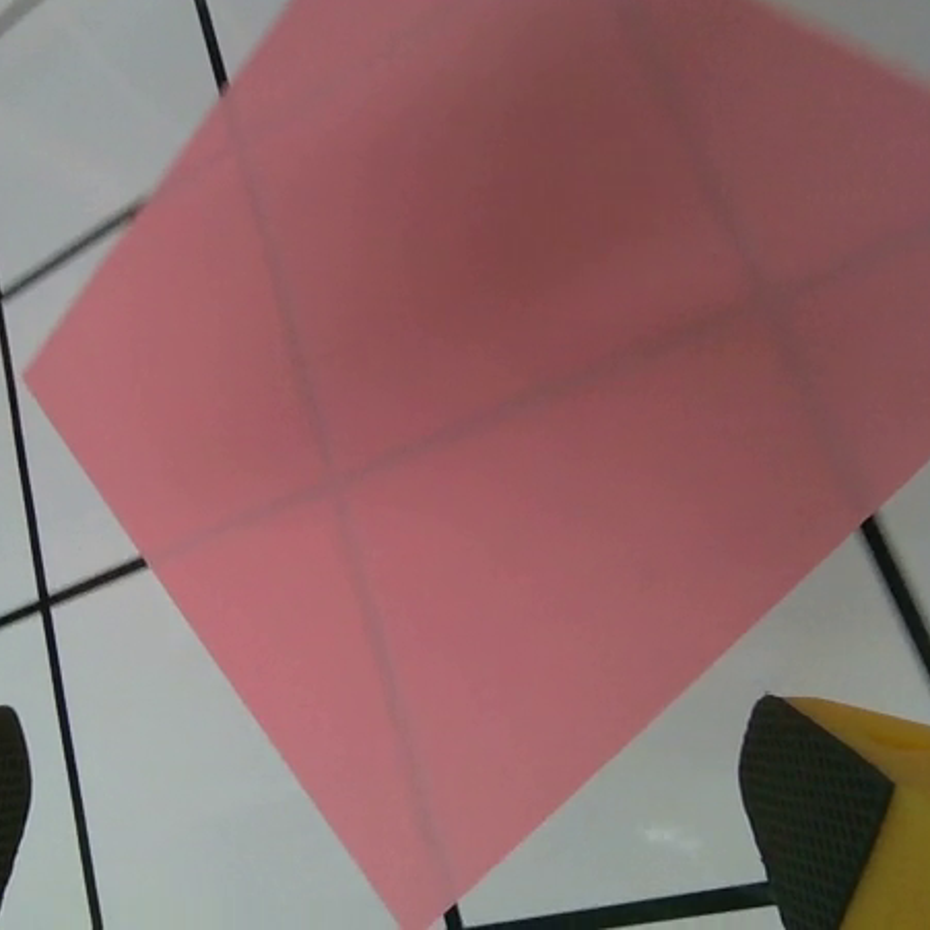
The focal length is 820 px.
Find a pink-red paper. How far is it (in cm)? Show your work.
Pixel: (561, 285)
Edges: (190, 617), (810, 34)
Span in pixels = sqrt((810 - 190)**2 + (617 - 34)**2) = 851 px
Physical span ~ 19.0 cm
Distance = focal length * physical span / span in pixels = 820 * 19.0 / 851 = 18.3 cm
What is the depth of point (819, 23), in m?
0.159
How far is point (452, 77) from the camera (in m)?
0.196
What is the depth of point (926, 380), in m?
0.143
